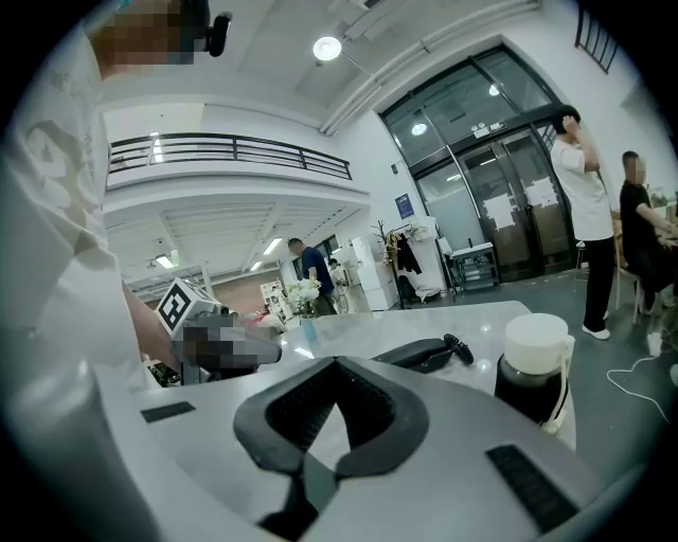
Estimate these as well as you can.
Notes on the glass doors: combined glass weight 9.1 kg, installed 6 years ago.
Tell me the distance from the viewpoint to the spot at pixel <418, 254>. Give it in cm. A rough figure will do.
About 286cm
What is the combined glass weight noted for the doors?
9.1 kg
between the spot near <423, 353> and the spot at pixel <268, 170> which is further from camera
The spot at pixel <268, 170>
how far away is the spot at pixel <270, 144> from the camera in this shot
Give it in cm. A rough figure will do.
About 229cm
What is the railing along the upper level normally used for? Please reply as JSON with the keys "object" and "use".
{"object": "railing", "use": "keeping people from falling off the edge of the upper level"}
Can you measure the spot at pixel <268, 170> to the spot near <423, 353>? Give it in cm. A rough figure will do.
About 263cm
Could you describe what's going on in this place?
This is a fisheye view of a bright indoor workspace with white walls and an upper level, seen over a pair of dark gripper jaws. Someone in white is close by on the left next to a table, while other people stand or sit further back. There are tall dark-framed glass doors on the right side of the room.
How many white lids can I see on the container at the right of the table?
There is one white lid on that container.
